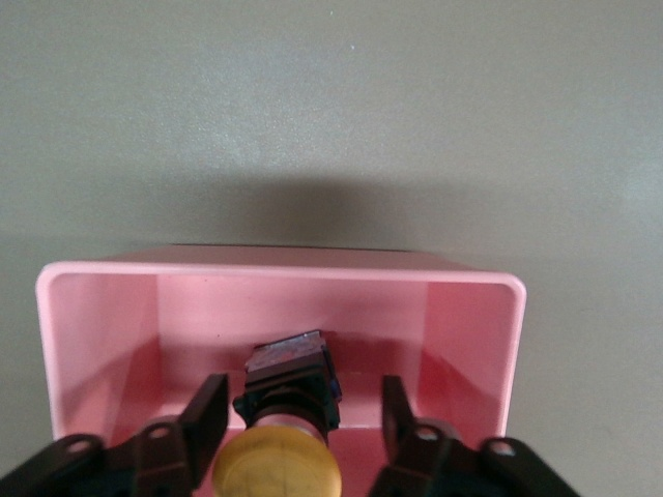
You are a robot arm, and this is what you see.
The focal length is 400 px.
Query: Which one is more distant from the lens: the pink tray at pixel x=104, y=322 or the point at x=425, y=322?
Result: The point at x=425, y=322
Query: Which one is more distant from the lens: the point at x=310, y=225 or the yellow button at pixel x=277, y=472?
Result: The point at x=310, y=225
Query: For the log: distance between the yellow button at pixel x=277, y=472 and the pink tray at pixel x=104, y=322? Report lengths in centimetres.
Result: Roughly 7.9 cm
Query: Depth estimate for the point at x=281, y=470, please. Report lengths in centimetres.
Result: Roughly 11.1 cm
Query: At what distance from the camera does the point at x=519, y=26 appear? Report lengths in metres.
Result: Roughly 0.175 m
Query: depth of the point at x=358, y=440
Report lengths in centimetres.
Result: Roughly 19.7 cm
